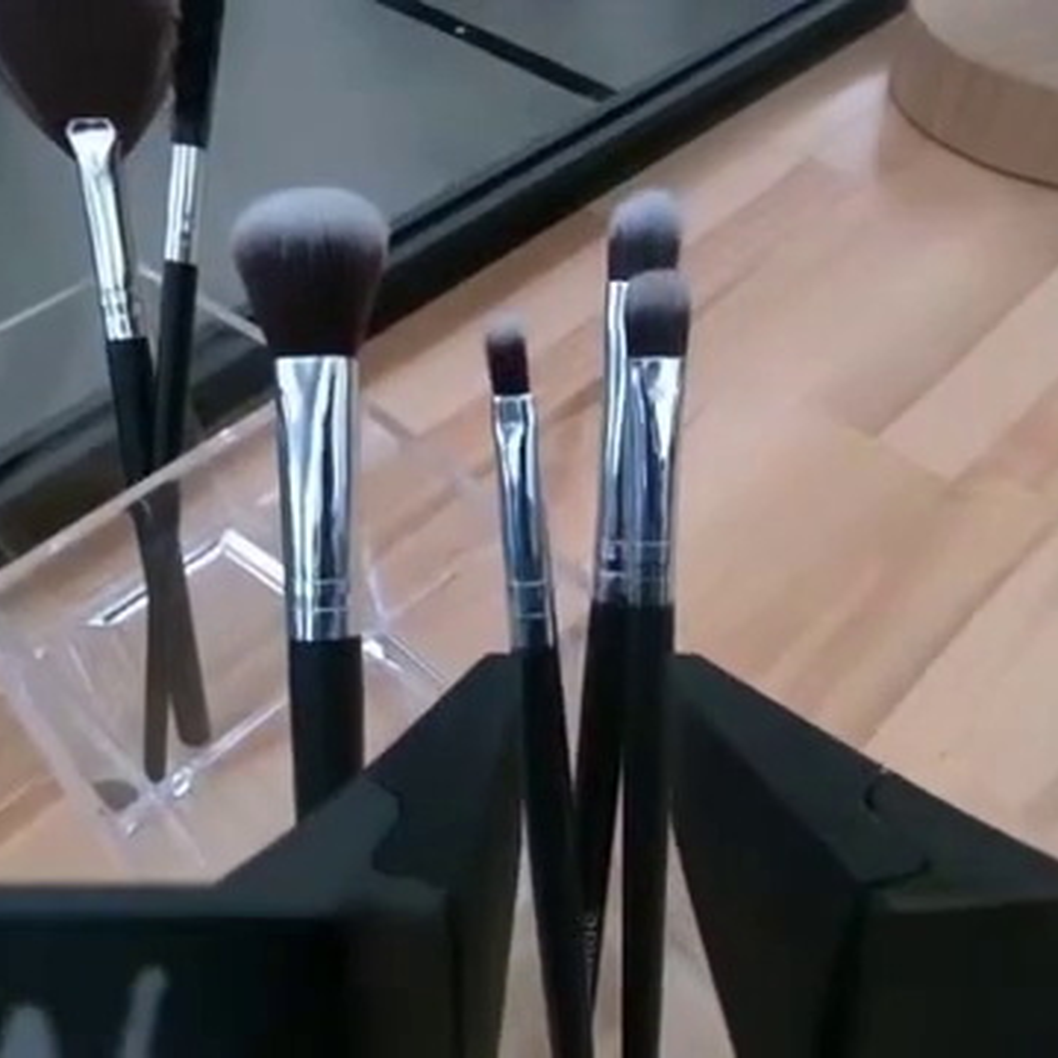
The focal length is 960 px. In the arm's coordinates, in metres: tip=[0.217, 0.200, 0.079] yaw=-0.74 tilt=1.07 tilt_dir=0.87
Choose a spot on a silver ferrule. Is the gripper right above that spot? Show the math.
Silver ferrule: pixel (95, 133)
Going straight down, the gripper lands at: (598, 765)
Gap right in the picture ≈ -0.085 m
Gap up in the picture ≈ 0.109 m
Picture right, in the arm's axes = (cos(yaw), sin(yaw)) = (cos(-0.74), sin(-0.74)) = (0.738, -0.674)
Picture up, in the arm's axes = (-sin(yaw), cos(yaw)) = (0.674, 0.738)
Move = gap right × picture right + gap up × picture up = -0.085 × (0.738, -0.674) + 0.109 × (0.674, 0.738) = (0.011, 0.138) m
Target = tip + move = (0.217, 0.200) + (0.011, 0.138) = (0.228, 0.338) m
Length of the move = √(0.011² + 0.138²) = 0.138 m
Lined up (within 0.02 m)? 0.138 ≥ 0.02, so no
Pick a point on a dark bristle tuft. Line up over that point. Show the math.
Dark bristle tuft: pixel (656, 292)
Going straight down, the gripper lands at: (598, 765)
Gap right in the picture ≈ 0.010 m
Gap up in the picture ≈ 0.040 m
Picture right, in the arm's axes = (cos(yaw), sin(yaw)) = (cos(-0.74), sin(-0.74)) = (0.738, -0.674)
Picture up, in the arm's axes = (-sin(yaw), cos(yaw)) = (0.674, 0.738)
Move = gap right × picture right + gap up × picture up = 0.010 × (0.738, -0.674) + 0.040 × (0.674, 0.738) = (0.034, 0.023) m
Target = tip + move = (0.217, 0.200) + (0.034, 0.023) = (0.251, 0.223) m
Length of the move = √(0.034² + 0.023²) = 0.041 m
Lined up before moving (within 0.02 m)? 0.041 ≥ 0.02, so no
